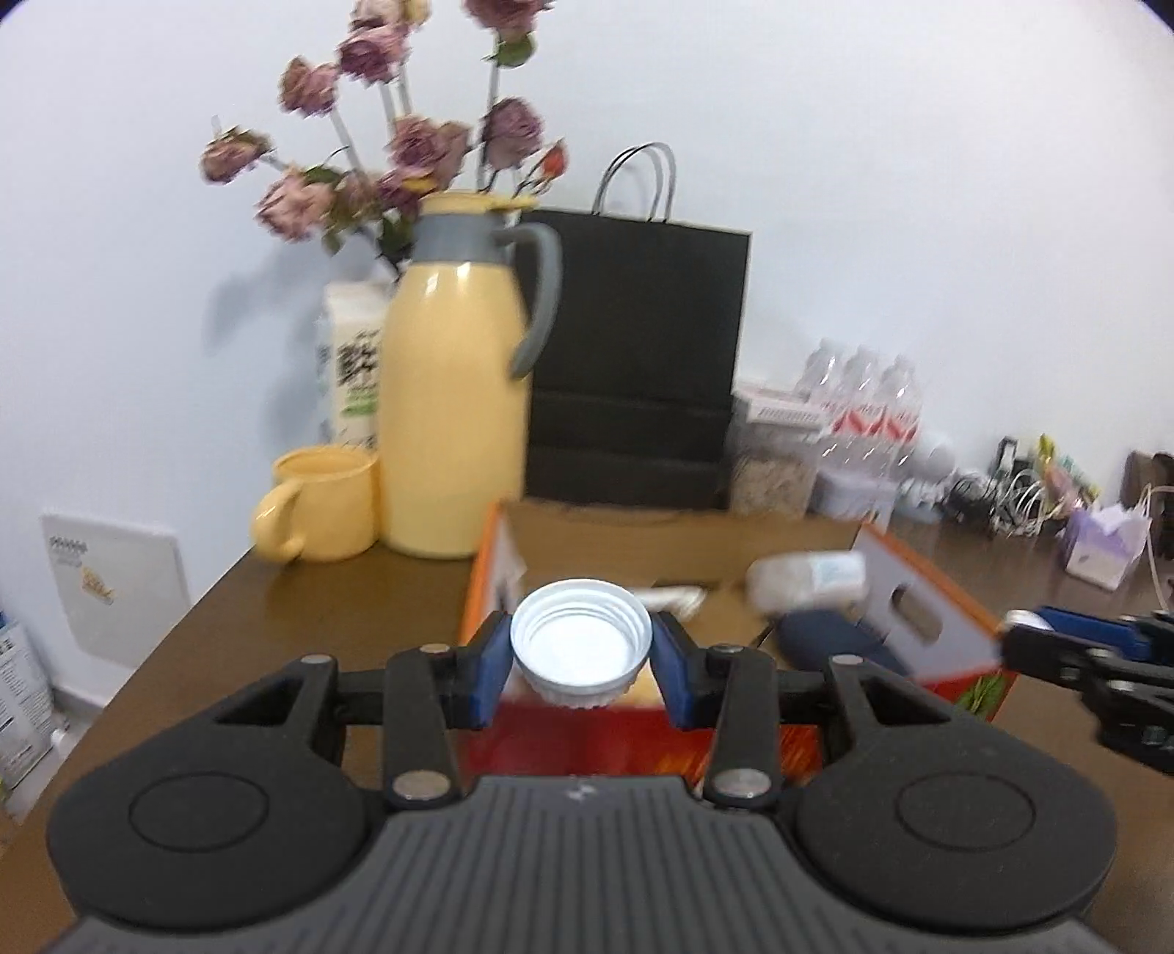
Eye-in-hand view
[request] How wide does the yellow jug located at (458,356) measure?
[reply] 12.9cm
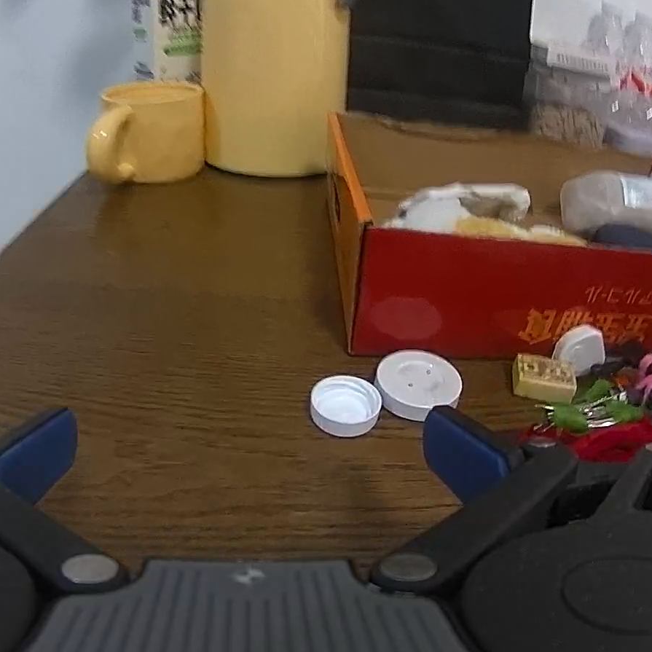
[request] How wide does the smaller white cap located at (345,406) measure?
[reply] 3.1cm
